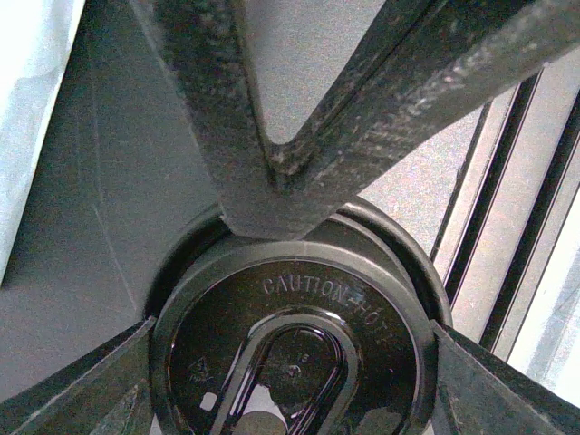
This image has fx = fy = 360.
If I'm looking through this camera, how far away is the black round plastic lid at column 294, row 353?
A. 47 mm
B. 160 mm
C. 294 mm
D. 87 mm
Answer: D
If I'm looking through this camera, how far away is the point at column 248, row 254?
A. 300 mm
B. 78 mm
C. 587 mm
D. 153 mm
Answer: B
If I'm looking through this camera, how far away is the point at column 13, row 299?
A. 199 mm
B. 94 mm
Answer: A
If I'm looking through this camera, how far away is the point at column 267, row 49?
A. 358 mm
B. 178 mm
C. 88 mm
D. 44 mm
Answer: B
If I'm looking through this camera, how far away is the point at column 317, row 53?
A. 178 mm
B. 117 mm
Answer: A
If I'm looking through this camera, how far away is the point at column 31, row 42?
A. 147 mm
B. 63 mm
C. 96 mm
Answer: A
